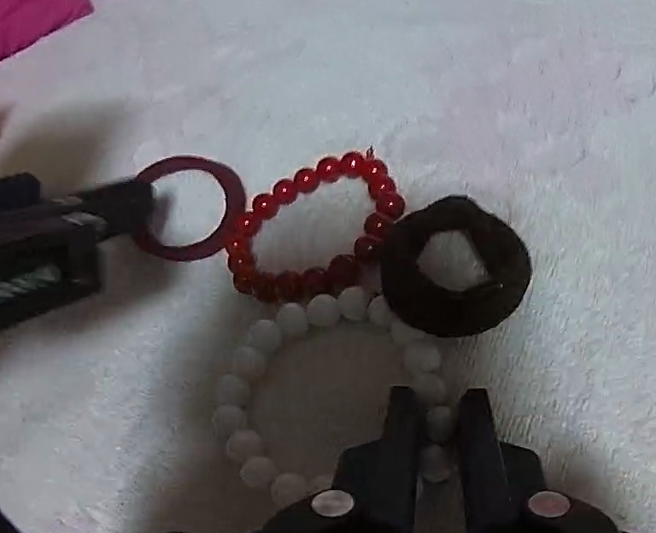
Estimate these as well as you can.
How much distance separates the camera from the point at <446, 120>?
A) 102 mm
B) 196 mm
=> B
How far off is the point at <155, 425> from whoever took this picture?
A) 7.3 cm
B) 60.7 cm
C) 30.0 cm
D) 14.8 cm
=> D
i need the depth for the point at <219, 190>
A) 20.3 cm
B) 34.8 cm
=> A
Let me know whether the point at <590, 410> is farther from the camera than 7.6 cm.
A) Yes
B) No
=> A
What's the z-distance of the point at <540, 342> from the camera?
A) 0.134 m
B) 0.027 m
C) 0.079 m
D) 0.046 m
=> A
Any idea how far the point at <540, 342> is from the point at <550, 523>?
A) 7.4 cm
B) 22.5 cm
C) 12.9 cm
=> A
